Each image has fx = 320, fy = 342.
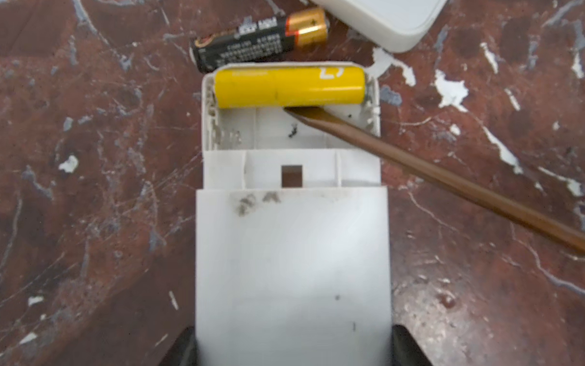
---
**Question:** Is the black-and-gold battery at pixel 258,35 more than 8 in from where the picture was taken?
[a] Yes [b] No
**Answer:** b

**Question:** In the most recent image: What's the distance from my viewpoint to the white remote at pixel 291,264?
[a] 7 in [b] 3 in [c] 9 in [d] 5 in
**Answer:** b

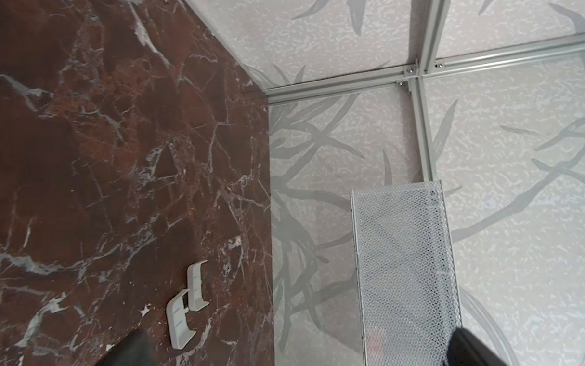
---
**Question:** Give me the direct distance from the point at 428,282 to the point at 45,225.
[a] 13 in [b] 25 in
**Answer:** b

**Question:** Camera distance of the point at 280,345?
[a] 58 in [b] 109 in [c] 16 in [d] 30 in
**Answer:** d

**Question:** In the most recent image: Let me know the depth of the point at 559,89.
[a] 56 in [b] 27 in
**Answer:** b

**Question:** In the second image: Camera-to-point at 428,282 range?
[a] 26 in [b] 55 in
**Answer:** a

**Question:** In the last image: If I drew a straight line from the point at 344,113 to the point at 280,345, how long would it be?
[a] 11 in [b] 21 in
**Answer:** b

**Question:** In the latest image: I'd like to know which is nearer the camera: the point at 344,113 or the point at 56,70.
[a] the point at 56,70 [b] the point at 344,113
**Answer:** a

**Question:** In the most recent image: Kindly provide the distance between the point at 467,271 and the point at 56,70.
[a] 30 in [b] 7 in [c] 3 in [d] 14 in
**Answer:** a

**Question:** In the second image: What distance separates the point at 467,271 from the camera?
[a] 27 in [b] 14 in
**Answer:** a

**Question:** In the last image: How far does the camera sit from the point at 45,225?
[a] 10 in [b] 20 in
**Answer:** a

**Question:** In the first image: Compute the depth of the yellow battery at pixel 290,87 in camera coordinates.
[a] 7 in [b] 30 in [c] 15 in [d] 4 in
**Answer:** d

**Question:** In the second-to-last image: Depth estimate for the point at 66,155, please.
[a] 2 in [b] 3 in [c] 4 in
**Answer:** c

